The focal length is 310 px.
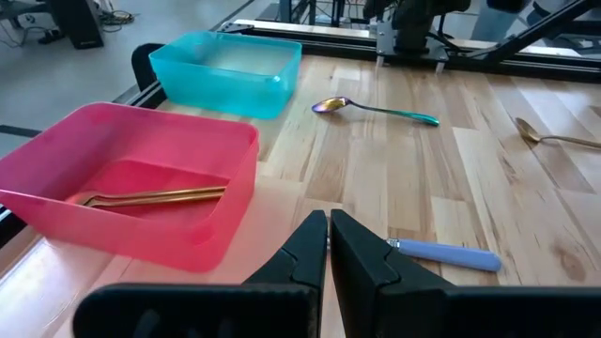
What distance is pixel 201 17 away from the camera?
3.522 metres

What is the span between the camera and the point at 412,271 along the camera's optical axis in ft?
0.206

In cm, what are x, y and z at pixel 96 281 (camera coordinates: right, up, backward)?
(-15.9, -8.5, -23.2)

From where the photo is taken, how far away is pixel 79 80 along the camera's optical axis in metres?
2.311

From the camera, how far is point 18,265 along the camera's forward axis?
24.0 cm

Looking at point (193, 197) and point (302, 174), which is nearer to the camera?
point (193, 197)

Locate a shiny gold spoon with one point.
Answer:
(155, 198)

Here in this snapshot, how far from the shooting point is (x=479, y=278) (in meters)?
0.243

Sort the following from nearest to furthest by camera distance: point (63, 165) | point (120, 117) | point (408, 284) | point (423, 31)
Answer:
point (408, 284), point (63, 165), point (120, 117), point (423, 31)

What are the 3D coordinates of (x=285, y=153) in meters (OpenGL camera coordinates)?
(-0.021, 0.021, -0.358)

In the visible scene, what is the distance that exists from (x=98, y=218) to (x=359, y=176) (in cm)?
24.0

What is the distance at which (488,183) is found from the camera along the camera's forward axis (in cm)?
32.8

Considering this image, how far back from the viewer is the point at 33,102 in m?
2.048

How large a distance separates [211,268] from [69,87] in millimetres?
2664

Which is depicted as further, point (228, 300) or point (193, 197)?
point (193, 197)

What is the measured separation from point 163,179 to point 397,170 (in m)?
0.254

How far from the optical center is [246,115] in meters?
0.418

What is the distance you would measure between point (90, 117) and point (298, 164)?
8.53 inches
